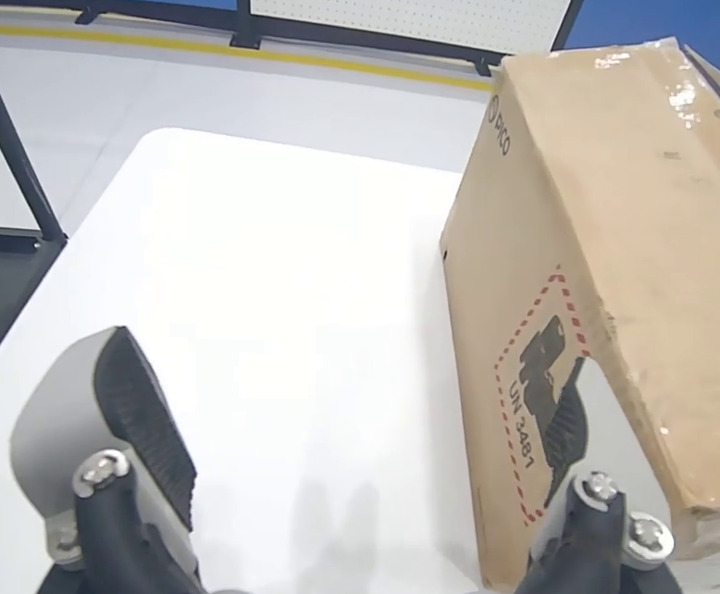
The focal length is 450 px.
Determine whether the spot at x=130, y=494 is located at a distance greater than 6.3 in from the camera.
no
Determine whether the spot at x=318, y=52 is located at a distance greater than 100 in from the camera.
no
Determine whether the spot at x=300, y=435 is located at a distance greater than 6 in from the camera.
yes
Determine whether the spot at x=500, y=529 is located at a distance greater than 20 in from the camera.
no
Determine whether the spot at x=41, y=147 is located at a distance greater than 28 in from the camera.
yes
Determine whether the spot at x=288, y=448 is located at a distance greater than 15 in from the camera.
no
